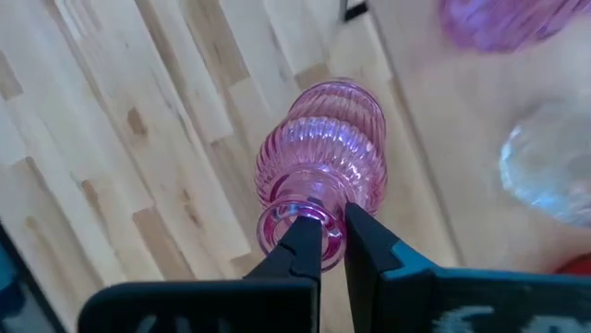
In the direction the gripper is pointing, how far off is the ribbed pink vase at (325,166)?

around 1.4 cm

